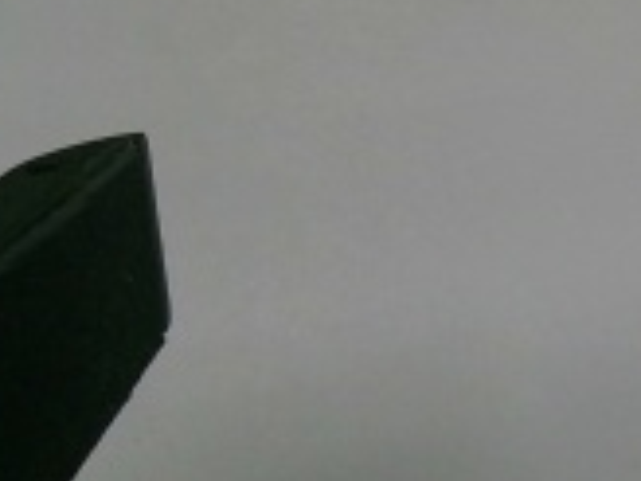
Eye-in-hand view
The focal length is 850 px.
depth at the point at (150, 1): 28.3 cm
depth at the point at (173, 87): 25.9 cm
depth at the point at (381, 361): 20.5 cm
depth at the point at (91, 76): 26.2 cm
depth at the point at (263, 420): 19.8 cm
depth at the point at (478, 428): 19.4 cm
